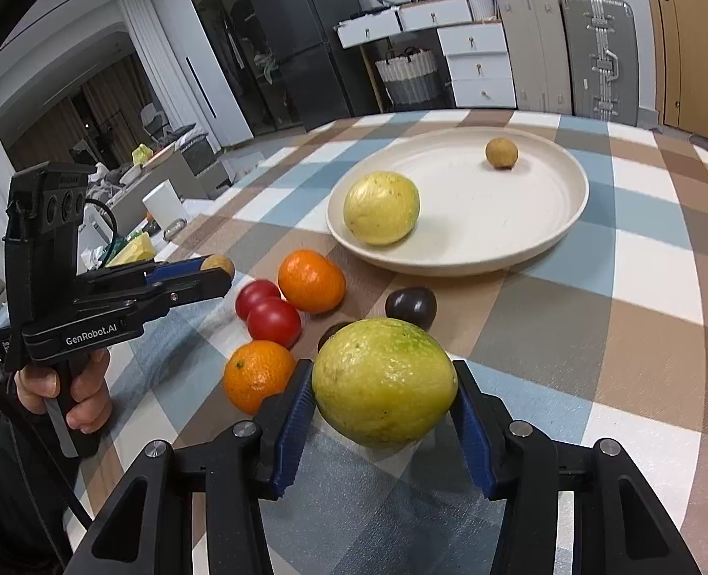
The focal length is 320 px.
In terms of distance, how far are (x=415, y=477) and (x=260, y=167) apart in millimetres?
510

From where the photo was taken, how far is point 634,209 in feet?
0.525

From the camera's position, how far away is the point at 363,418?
8.9cm

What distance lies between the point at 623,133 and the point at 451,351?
1.163ft

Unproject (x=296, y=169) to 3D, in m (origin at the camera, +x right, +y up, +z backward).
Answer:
(-0.083, 0.164, -0.413)

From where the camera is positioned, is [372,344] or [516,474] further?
[372,344]

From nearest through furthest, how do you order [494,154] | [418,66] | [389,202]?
[389,202] < [494,154] < [418,66]

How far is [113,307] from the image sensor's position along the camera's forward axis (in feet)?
0.430

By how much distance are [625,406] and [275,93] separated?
272.9 centimetres

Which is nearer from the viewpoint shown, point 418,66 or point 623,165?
point 623,165

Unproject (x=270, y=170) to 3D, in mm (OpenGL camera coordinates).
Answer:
(-131, 179, -452)

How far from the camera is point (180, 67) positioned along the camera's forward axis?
233.3 centimetres

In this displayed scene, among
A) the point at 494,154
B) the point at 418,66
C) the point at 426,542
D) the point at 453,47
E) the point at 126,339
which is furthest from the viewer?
the point at 418,66

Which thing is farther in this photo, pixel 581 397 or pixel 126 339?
pixel 126 339

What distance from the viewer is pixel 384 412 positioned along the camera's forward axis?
0.087 metres

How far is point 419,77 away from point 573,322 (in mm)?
1769

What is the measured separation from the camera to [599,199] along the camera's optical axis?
7.08 inches

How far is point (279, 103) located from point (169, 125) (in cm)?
182.6

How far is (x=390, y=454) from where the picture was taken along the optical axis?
0.123 metres

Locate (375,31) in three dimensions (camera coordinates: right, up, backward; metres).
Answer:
(0.078, 1.406, -1.297)

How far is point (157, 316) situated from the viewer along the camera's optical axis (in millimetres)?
161

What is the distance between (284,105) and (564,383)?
2679 mm

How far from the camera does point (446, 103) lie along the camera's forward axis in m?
1.571
